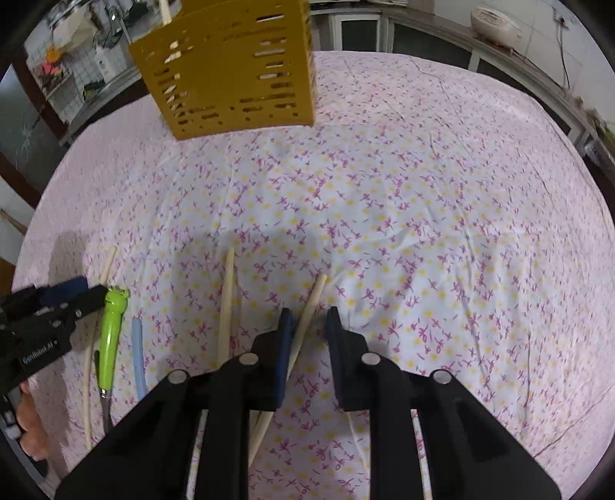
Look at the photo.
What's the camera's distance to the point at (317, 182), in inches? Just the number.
6.4
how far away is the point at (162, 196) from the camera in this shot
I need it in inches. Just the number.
6.8
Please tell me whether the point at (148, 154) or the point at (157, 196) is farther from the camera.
point at (148, 154)
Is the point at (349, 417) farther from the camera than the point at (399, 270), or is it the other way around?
point at (399, 270)
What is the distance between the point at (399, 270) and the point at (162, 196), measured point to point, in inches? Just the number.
7.7
